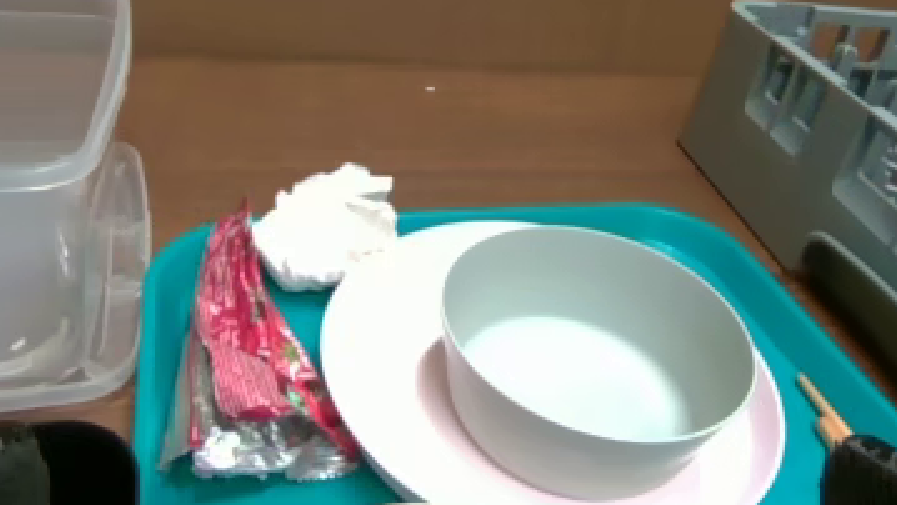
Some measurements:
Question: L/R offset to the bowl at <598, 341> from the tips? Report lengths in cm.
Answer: 7.2 right

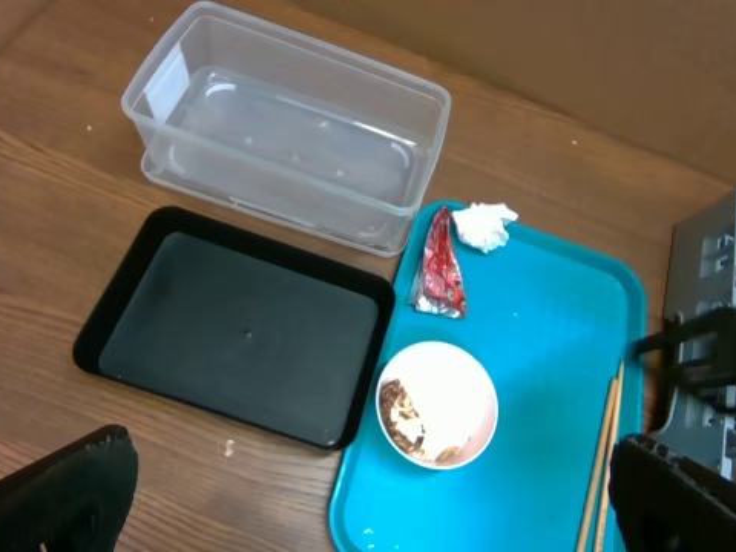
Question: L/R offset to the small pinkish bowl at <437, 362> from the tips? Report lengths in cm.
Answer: 6.3 right

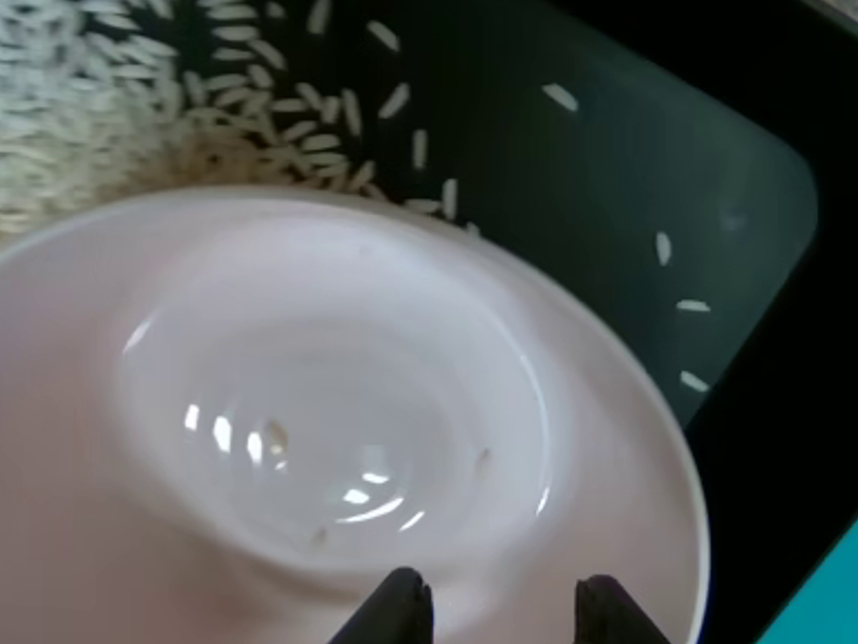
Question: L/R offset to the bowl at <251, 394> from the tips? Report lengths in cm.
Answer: 4.9 left

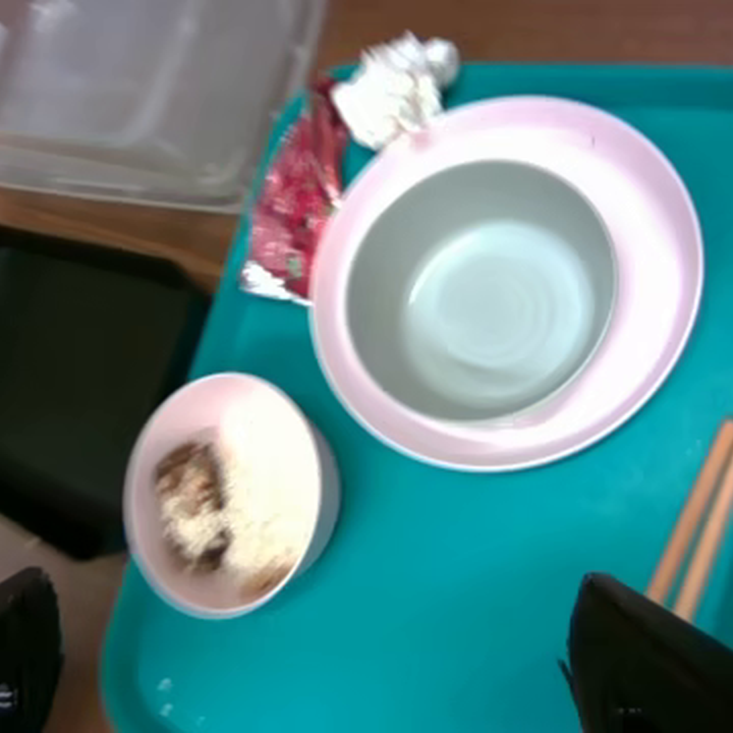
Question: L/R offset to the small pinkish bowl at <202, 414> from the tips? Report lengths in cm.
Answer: 6.3 left

